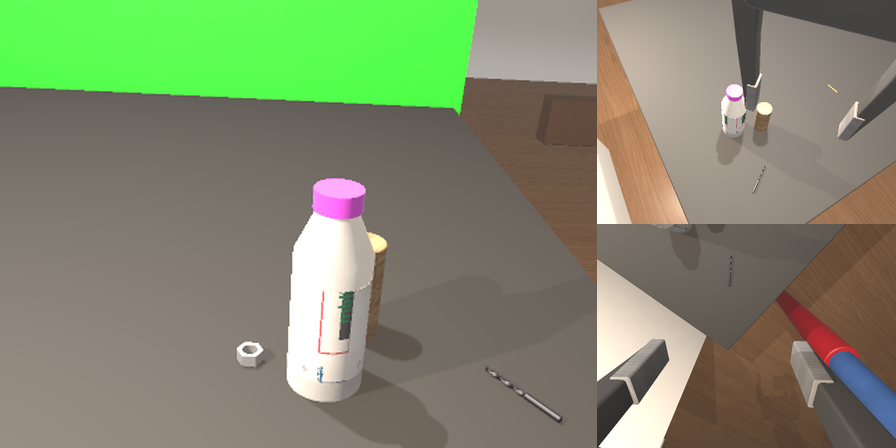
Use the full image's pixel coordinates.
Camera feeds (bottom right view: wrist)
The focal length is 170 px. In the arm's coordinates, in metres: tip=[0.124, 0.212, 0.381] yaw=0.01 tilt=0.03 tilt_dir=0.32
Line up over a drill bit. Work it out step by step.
Drill bit: pixel (729, 271)
Going straight down, the gripper lands at: (737, 283)
Offset right in the picture ≈ -0.016 m
Offset up in the picture ≈ 0.025 m
Picture right, in the arm's axes = (cos(yaw), sin(yaw)) = (cos(0.01), sin(0.01)) = (1.000, 0.010)
Picture up, in the arm's axes = (-sin(yaw), cos(yaw)) = (-0.010, 1.000)
Move = offset right · picture right + offset up · picture up = -0.016 · (1.000, 0.010) + 0.025 · (-0.010, 1.000) = (-0.016, 0.025) m
Target = tip + move = (0.124, 0.212) + (-0.016, 0.025) = (0.108, 0.237) m
Distance to move = √((-0.016)² + 0.025²) = 0.030 m
Lined up to begin with (within 0.02 m)? 0.030 ≥ 0.02, so no
